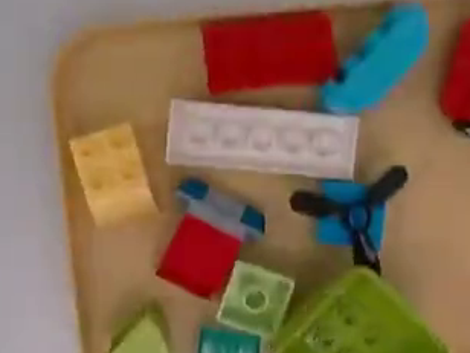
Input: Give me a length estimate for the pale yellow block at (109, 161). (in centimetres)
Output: 5 centimetres
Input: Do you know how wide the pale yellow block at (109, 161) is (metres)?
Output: 0.03 metres
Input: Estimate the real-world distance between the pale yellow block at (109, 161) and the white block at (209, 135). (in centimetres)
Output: 5 centimetres
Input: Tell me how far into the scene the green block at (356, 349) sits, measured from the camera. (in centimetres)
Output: 30 centimetres
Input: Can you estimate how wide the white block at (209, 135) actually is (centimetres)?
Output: 3 centimetres
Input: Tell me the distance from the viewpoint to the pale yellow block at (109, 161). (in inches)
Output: 12 inches
